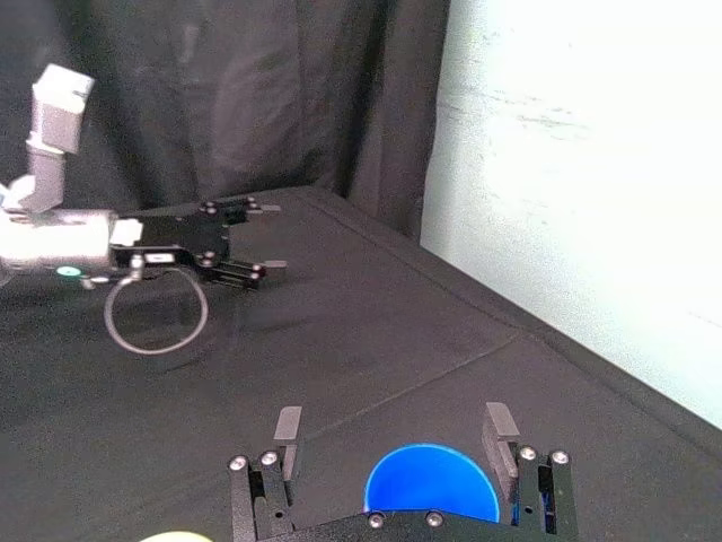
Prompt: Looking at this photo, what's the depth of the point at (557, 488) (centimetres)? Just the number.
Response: 14.0

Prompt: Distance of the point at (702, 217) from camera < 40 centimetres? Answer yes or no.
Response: No.

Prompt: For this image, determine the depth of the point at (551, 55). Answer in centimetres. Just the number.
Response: 70.3

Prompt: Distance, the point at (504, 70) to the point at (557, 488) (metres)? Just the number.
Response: 0.804

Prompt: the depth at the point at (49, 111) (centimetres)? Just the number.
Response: 28.1

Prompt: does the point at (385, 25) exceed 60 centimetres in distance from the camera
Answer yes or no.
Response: Yes.

